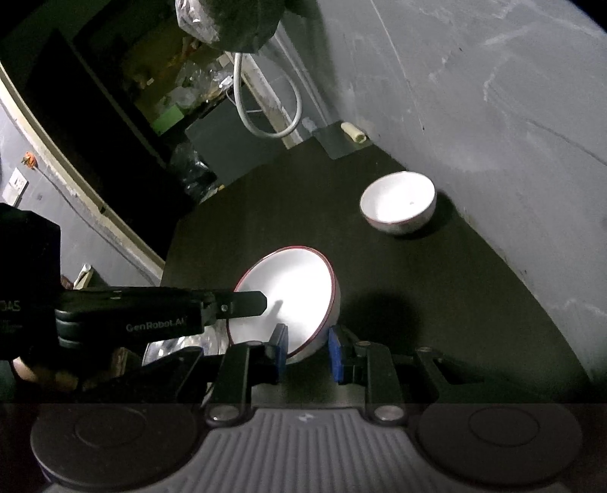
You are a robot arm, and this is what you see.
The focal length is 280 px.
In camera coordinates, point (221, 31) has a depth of 33 centimetres.
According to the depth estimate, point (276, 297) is 20 centimetres from the camera.
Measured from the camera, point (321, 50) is 39 centimetres away.
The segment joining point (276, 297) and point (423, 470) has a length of 17 centimetres.
